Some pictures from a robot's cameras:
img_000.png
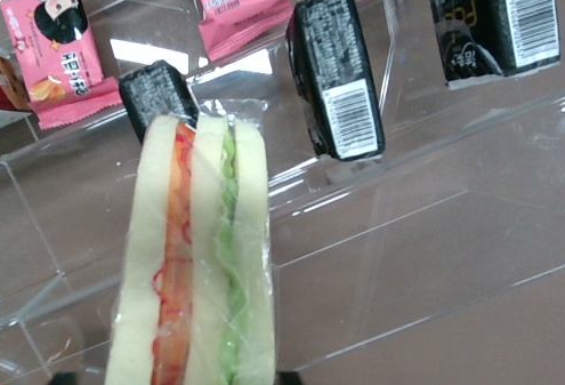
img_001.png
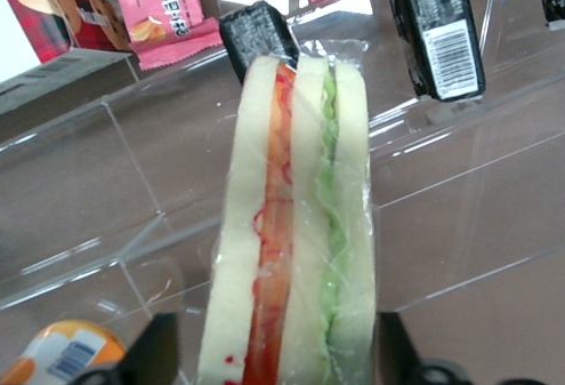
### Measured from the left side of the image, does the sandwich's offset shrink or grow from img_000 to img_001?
grow

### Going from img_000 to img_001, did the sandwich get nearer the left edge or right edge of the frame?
right edge

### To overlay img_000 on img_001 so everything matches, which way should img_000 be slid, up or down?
up

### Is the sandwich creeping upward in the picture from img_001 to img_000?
no

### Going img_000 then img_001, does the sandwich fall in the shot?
no

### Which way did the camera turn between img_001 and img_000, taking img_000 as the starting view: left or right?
left

